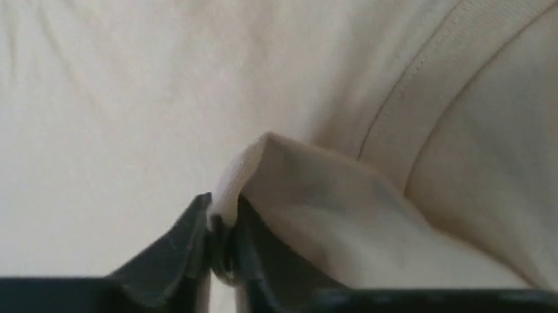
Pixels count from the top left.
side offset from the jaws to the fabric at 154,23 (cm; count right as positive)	-2.9
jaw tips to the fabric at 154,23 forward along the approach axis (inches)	3.3
